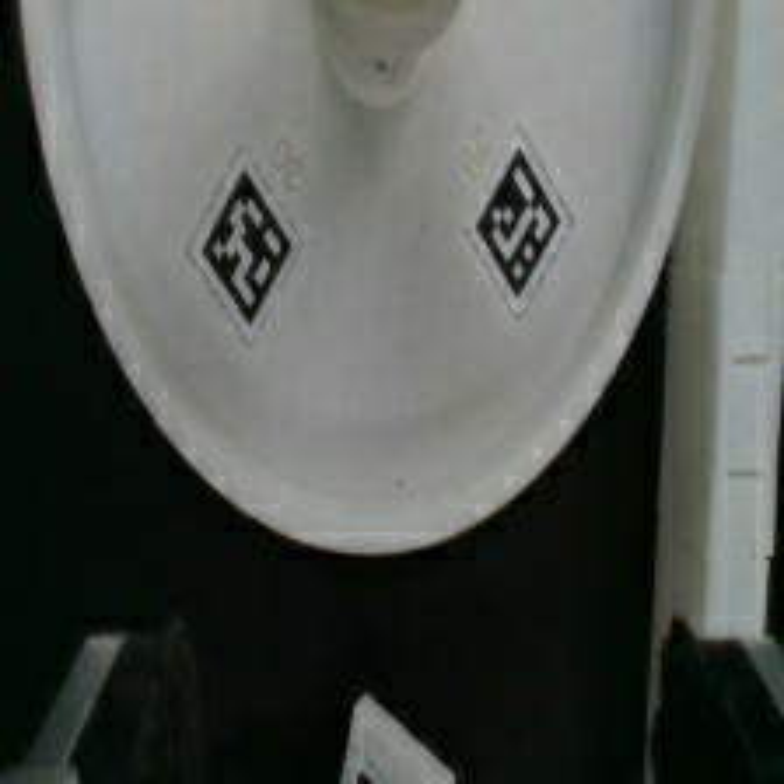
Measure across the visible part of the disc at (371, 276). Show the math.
Real span ~ 17.4 cm
Opposite edges: (82, 276), (656, 276)
Span in the image = 656 - 82 = 574 px
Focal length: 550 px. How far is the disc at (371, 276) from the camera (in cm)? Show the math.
Depth = focal length * real span / span in the image = 550 * 17.4 / 574 = 16.7 cm
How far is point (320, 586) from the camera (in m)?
0.193
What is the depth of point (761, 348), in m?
0.165
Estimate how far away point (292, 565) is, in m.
0.192
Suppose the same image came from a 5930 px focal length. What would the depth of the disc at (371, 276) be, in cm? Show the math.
Depth = focal length * real span / span in the image = 5930 * 17.4 / 574 = 179.8 cm
